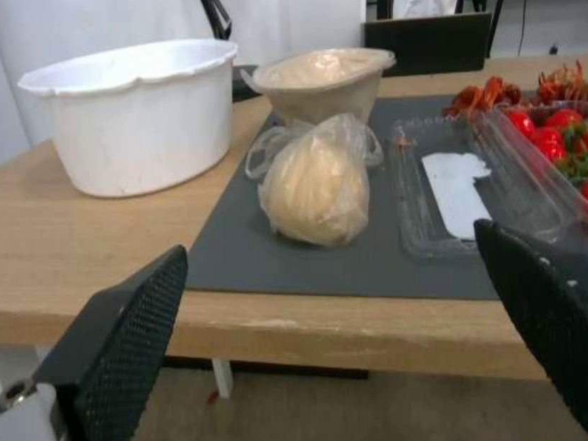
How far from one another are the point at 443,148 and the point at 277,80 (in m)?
0.204

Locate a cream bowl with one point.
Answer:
(323, 82)

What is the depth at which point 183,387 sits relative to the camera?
1143 mm

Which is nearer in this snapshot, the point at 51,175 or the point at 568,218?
the point at 568,218

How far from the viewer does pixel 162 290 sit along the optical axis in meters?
0.098

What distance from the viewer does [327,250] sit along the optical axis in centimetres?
26.1

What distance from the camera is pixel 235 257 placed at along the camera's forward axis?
0.266 metres

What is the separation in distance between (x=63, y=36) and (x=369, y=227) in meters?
0.899

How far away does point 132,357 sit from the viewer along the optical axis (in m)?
0.083

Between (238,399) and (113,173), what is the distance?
86.6 cm

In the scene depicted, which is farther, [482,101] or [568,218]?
[482,101]

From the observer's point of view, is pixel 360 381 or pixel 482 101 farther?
pixel 360 381

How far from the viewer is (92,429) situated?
68 millimetres

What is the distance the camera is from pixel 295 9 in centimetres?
71.5

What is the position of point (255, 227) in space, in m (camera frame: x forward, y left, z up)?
(0.295, 0.033, -0.005)

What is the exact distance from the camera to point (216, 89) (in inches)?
14.59

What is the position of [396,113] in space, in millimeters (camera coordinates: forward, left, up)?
(489, -146, 114)

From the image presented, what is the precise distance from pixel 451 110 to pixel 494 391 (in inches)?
34.24
